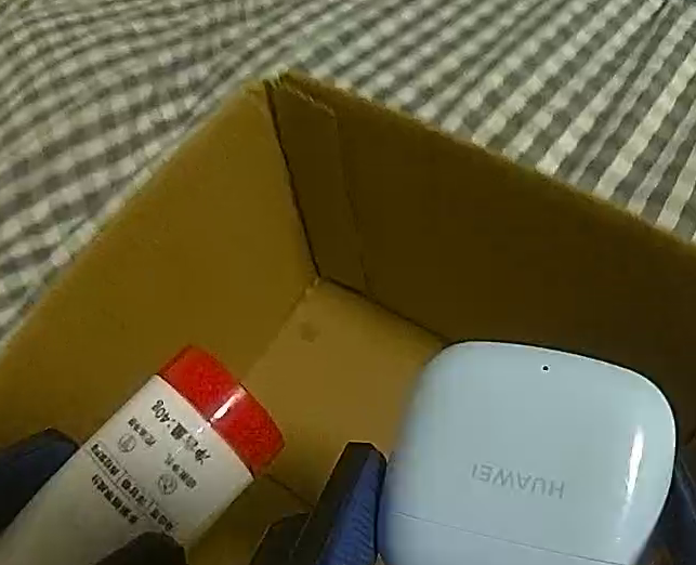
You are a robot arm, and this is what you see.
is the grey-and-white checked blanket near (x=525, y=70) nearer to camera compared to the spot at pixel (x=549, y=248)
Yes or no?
no
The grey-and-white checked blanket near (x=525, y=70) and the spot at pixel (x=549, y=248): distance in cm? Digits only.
20.4
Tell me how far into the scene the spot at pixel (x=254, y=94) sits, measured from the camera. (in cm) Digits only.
21.7
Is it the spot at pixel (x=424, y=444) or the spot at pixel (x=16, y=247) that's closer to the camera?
spot at pixel (x=424, y=444)
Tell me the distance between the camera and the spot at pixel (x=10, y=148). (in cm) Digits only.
34.1
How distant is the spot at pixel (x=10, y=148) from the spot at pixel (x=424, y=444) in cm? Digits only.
32.8
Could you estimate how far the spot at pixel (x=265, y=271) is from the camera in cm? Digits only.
26.5
